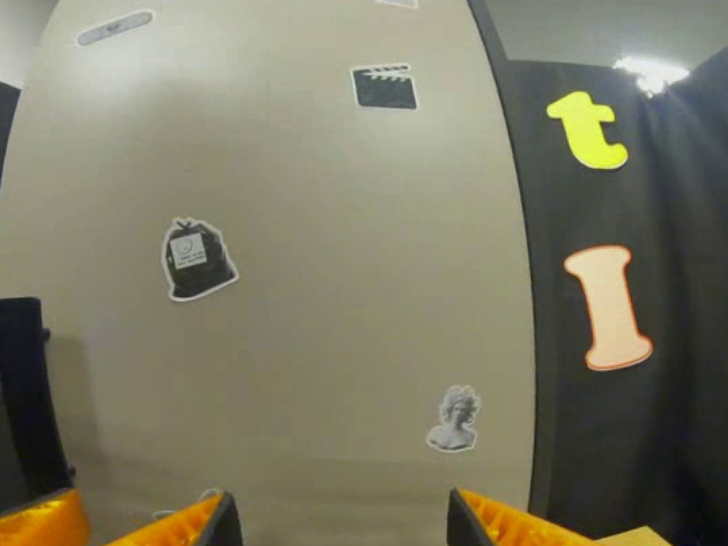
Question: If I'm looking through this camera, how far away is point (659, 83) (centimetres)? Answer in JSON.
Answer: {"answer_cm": 93.5}

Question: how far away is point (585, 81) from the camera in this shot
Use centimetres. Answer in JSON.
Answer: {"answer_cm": 104.9}

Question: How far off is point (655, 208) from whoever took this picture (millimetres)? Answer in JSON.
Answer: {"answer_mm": 879}

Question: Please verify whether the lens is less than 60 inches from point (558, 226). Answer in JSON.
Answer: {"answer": true}

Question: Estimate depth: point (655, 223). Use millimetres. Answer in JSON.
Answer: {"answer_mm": 867}

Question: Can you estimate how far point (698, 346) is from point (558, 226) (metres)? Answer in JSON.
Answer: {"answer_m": 0.462}

